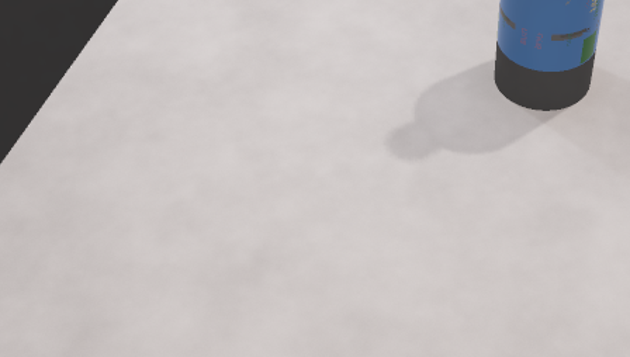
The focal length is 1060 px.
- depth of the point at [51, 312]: 709 mm
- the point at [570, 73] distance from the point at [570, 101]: 30 mm
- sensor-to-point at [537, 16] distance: 743 mm
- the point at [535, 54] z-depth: 768 mm
